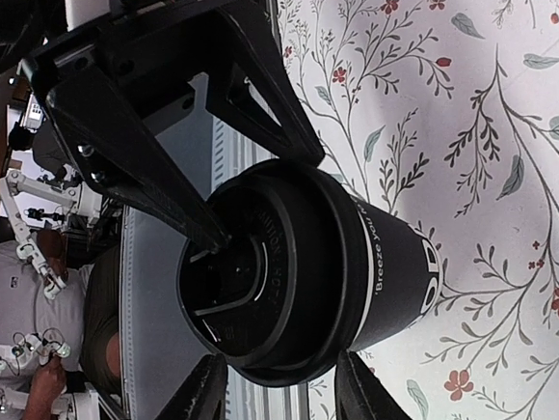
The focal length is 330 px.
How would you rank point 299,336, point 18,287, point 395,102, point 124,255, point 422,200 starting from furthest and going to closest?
point 18,287, point 124,255, point 395,102, point 422,200, point 299,336

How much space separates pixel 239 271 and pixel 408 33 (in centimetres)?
21.2

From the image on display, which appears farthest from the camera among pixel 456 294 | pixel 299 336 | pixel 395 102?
pixel 395 102

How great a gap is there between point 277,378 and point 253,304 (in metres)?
0.030

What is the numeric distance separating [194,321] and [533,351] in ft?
0.545

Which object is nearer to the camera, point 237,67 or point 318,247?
point 318,247

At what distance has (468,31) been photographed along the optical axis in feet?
0.563

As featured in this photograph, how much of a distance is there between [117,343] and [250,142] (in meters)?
0.653

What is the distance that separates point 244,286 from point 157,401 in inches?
18.33

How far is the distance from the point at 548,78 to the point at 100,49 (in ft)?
0.730

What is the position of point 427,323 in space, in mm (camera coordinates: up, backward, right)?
(-67, -173, 87)

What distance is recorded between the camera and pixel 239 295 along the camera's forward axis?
0.383 feet

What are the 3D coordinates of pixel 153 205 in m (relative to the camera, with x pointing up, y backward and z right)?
(0.002, -0.120, -0.048)

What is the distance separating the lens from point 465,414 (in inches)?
5.54

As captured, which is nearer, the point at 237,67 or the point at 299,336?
the point at 299,336

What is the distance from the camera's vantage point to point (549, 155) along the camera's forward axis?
0.131 m

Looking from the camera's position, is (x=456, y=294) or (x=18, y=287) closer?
(x=456, y=294)

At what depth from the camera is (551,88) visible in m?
0.130

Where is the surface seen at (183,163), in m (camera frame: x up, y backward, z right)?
(0.069, -0.476, -0.144)

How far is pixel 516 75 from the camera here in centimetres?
14.7

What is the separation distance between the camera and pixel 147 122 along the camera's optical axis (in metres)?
0.150

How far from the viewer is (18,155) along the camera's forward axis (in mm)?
2616

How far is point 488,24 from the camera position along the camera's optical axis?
16.1 cm
